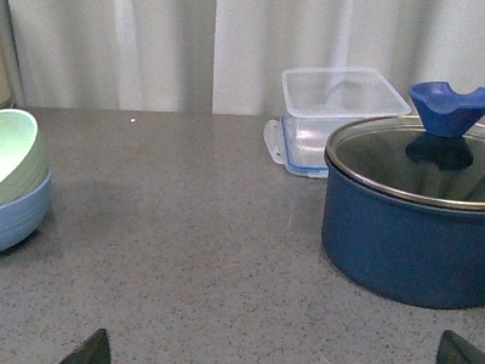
Q1. Relative to my fingertips, how far to the side is the dark navy pot at pixel column 437, row 220?
A1. right: 12.5 centimetres

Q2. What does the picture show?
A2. A speckled grey surface holds a dark blue pot with a glass lid, a clear plastic container and stacked green and blue bowls, with a white curtain behind.

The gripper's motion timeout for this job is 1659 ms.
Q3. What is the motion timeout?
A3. The motion timeout is 1659 ms.

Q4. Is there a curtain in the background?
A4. Yes, a white one.

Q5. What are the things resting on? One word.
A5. Countertop

